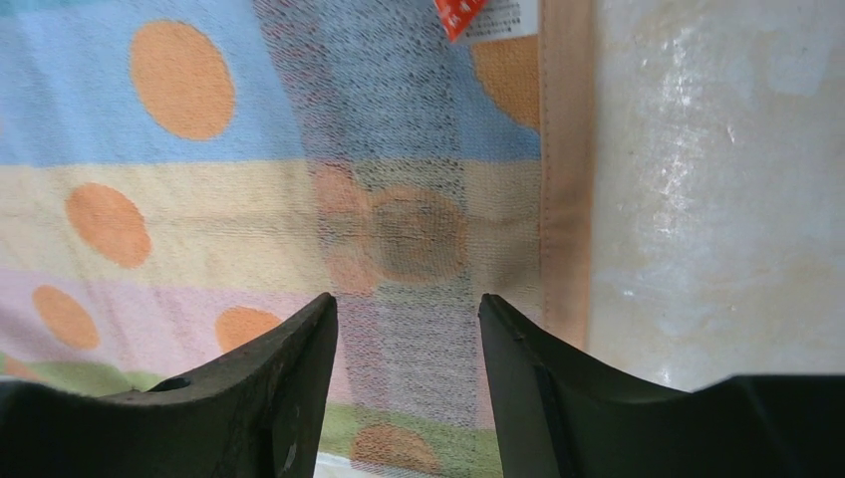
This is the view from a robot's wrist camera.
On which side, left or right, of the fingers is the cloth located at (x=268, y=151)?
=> left
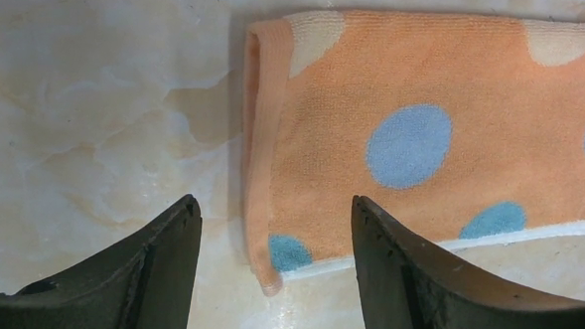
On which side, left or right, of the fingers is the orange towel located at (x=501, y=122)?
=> right
